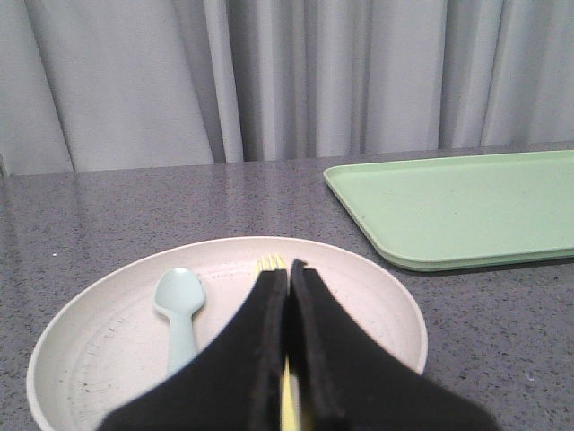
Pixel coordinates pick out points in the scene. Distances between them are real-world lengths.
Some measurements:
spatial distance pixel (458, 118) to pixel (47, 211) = 585 mm
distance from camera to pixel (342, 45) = 614 mm
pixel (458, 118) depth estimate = 691 mm
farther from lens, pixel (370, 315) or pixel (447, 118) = Pixel (447, 118)
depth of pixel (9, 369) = 249 mm
